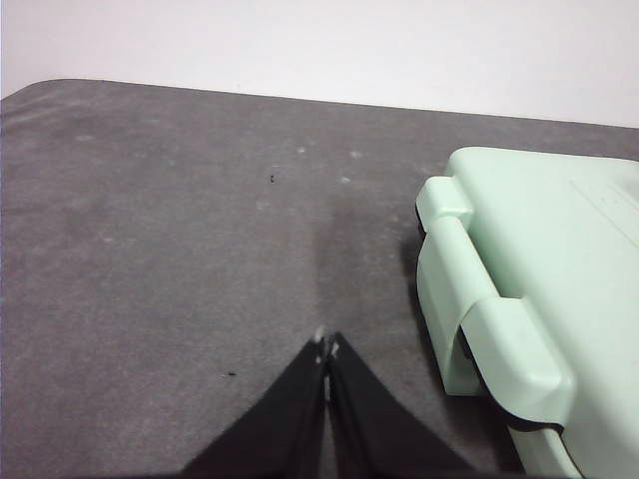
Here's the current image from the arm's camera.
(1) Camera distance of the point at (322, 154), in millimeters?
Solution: It's roughly 523 millimeters from the lens.
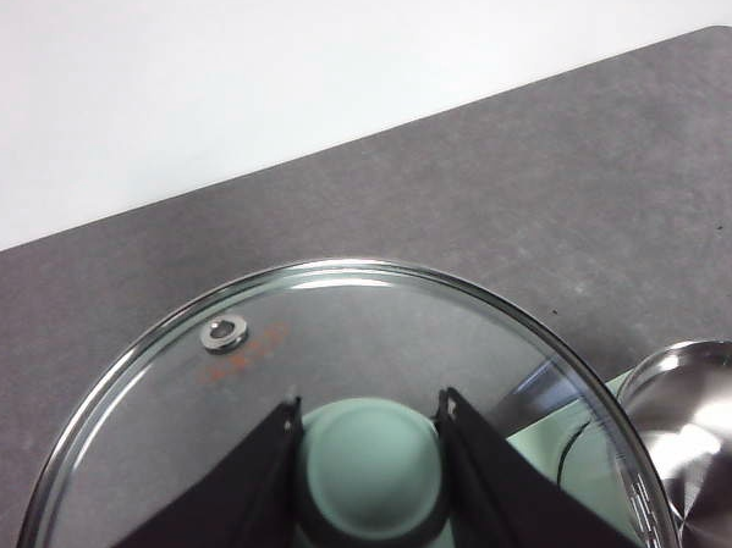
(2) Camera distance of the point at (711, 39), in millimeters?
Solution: It's roughly 798 millimeters from the lens.
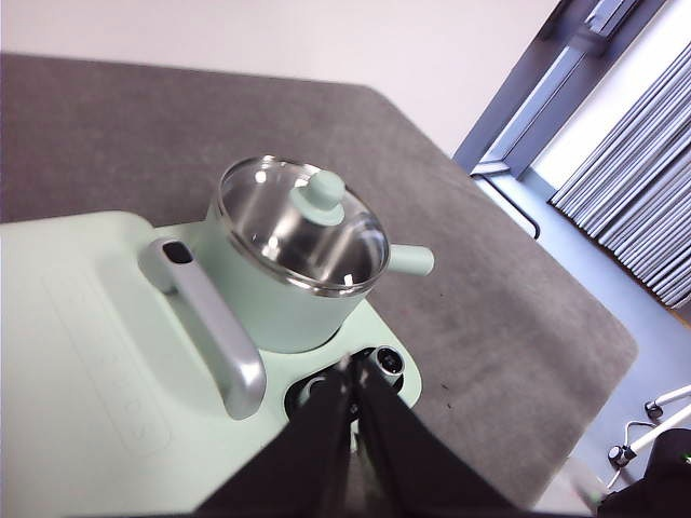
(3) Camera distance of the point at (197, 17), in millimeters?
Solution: It's roughly 745 millimeters from the lens.
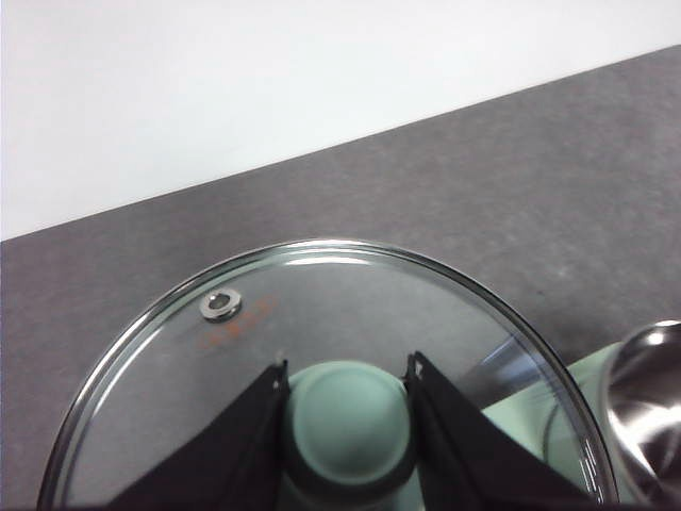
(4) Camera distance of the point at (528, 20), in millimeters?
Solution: It's roughly 620 millimeters from the lens.
